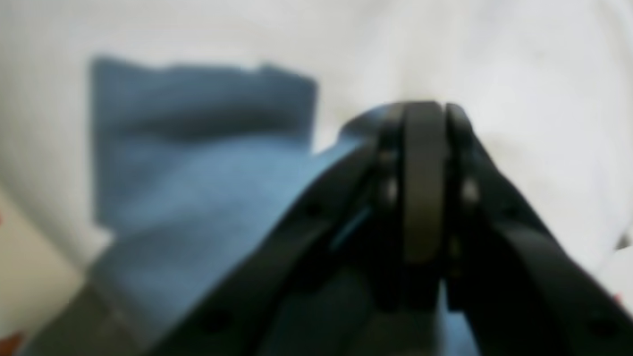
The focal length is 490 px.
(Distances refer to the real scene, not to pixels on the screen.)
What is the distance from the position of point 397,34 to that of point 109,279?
0.096 metres

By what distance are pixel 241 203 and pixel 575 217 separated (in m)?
0.093

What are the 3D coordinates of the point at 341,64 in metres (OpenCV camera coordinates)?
(0.007, -0.031, 0.134)

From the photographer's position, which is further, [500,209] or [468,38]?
[468,38]

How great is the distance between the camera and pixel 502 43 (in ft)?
0.438

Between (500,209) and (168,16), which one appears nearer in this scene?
(500,209)

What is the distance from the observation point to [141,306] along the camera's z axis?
128mm

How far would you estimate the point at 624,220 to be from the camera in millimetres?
130

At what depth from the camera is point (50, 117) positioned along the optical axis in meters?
0.134

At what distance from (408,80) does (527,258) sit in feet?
0.250

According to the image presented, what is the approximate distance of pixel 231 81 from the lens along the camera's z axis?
0.439 ft

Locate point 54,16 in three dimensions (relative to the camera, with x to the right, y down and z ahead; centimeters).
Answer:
(-6.3, -4.0, 13.6)

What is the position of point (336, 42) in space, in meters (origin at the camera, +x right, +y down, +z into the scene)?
(0.006, -0.037, 0.134)

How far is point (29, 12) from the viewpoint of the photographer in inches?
5.34

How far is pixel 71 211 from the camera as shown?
0.433 feet

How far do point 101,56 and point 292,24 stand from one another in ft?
0.156

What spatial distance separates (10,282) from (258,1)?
0.299 ft

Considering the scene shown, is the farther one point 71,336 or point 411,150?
point 71,336

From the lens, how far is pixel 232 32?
13.5 centimetres

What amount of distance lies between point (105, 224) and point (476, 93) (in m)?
0.101

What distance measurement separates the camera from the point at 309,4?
0.134m
